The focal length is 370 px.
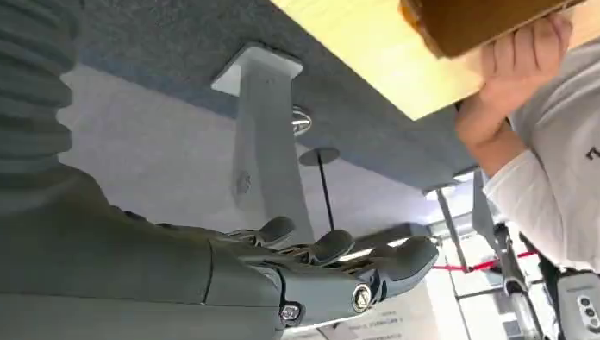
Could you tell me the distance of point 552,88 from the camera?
72.0cm

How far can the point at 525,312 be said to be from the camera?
161.4 centimetres

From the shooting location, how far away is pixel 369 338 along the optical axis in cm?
511.5

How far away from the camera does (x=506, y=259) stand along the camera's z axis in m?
1.74

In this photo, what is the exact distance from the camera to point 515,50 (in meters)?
0.43
